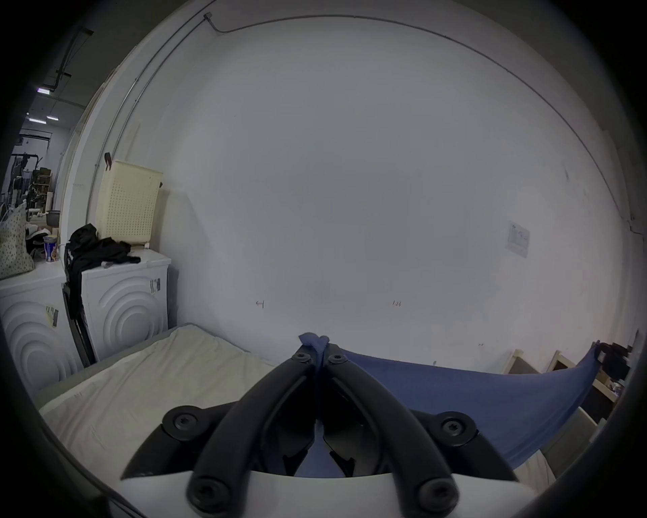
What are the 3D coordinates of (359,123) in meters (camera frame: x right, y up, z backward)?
(0.173, 0.663, -0.773)

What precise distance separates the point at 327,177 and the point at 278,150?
26.8 centimetres

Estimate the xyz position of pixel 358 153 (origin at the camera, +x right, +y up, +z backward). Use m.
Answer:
(0.160, 0.495, -0.793)

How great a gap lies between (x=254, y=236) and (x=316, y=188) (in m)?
0.354

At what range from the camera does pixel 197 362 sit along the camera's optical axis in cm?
68.9

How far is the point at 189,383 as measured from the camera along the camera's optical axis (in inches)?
21.68

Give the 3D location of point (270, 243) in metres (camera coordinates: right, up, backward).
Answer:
(-0.244, 0.074, -0.845)

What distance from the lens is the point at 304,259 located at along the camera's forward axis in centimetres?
86.3

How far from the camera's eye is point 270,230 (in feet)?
2.747

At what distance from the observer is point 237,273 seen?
0.846 meters

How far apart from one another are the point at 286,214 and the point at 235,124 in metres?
0.554

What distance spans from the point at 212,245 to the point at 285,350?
2.127 feet

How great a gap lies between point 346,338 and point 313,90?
1303 mm

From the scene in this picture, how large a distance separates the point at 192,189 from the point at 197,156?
0.570 ft

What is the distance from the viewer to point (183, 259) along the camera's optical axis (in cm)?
80.4

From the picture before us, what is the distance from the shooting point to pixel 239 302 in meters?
0.866

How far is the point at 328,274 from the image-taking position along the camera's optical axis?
0.872 meters

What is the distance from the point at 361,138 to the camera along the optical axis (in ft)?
2.570
